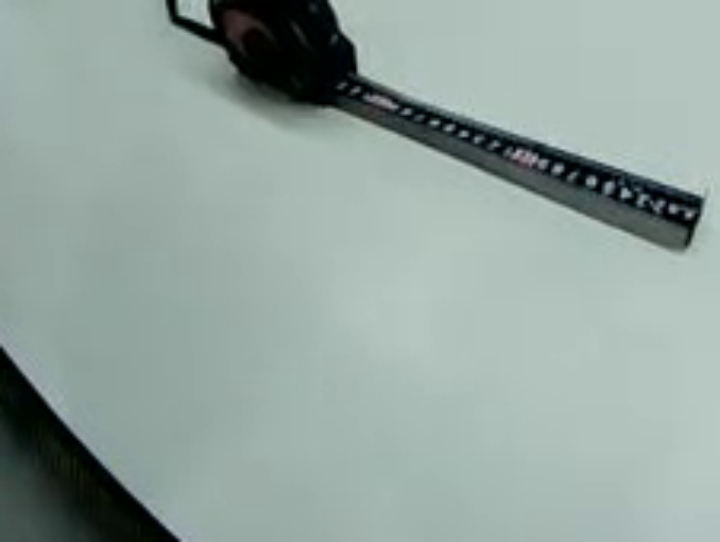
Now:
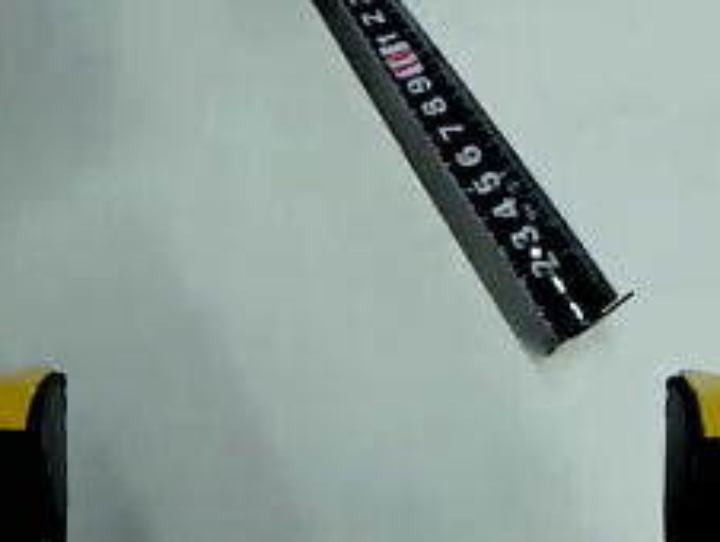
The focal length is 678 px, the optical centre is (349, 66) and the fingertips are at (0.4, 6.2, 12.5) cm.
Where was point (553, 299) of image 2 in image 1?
[676, 217]
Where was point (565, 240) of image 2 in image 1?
[660, 190]
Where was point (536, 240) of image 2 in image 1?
[648, 199]
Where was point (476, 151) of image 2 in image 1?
[592, 177]
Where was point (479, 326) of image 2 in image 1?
[644, 256]
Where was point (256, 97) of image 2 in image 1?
[427, 226]
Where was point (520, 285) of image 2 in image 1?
[655, 218]
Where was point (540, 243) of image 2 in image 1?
[651, 199]
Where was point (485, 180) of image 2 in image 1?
[607, 187]
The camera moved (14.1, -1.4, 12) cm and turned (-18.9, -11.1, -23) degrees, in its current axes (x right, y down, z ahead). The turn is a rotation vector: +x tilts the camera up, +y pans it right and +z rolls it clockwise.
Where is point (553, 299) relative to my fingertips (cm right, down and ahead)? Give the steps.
In image 1: (676, 217)
Lens distortion: too large to triangulate
Estimated depth ≈ 16.9 cm
Right of the camera ≈ 5.5 cm
Down from the camera ≈ 6.3 cm
From the fingertips = (right, down, depth) − fingertips = (5.5, 6.3, 16.9) − (0.4, 6.2, 12.5) = (5.1, 0.1, 4.4) cm
Would closing now pinch that exact spot? no
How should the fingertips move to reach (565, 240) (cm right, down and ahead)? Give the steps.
In image 1: (660, 190)
Lens distortion: too large to triangulate
Estimated depth ≈ 17.8 cm
Right of the camera ≈ 6.0 cm
Down from the camera ≈ 4.9 cm
From the fingertips = (right, down, depth) − fingertips = (6.0, 4.9, 17.8) − (0.4, 6.2, 12.5) = (5.6, -1.3, 5.3) cm
Would closing now pinch that exact spot? no
